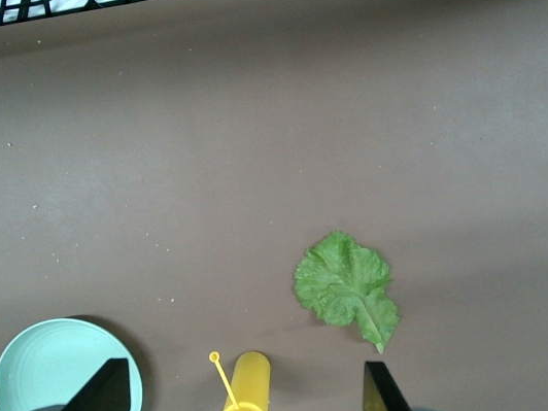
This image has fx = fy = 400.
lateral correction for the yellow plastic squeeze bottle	Left
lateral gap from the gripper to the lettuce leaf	0.099 m to the right
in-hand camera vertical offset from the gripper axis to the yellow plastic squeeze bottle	0.154 m down
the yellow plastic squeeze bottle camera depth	0.403 m
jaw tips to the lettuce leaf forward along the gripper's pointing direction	0.353 m
